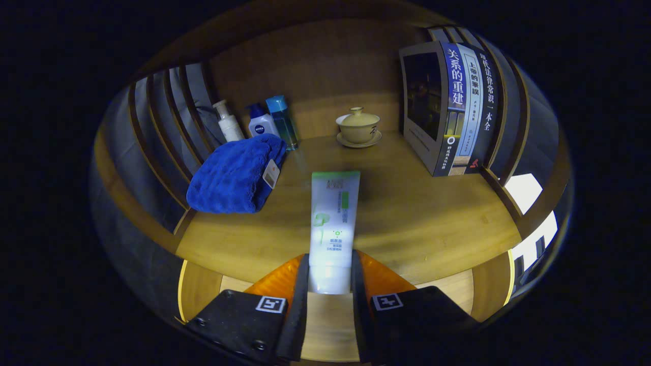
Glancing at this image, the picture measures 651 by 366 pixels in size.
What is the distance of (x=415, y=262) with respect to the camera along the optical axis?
145 mm

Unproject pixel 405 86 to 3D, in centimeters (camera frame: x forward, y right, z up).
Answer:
(25.9, 15.7, 24.8)

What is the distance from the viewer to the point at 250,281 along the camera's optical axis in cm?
15.2

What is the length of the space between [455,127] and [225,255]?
1.241ft

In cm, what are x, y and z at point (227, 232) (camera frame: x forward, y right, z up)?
(21.3, -15.9, -7.5)

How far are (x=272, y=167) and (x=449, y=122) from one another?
29.1cm

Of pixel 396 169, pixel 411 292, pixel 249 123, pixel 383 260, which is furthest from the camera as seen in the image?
pixel 249 123

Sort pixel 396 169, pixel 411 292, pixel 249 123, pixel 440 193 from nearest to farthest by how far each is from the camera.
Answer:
pixel 411 292 → pixel 440 193 → pixel 396 169 → pixel 249 123

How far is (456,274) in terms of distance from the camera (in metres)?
0.119

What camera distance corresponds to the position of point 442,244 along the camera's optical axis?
15.2 cm

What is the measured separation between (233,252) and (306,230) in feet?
0.368

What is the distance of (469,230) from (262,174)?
0.314m

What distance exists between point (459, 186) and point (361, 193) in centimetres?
16.6

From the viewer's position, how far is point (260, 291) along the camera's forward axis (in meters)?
0.075

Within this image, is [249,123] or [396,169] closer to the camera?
[396,169]

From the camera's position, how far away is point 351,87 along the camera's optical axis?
0.311 meters

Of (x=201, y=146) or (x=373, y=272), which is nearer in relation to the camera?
(x=373, y=272)

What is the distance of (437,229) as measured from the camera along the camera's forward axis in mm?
169

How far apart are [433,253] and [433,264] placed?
1.4 centimetres

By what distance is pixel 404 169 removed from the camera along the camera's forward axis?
26.7 centimetres

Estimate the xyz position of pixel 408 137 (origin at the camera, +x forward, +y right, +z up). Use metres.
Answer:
(0.330, 0.176, 0.135)

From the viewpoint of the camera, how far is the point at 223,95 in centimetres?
29.9

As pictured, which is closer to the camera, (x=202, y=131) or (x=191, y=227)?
(x=191, y=227)
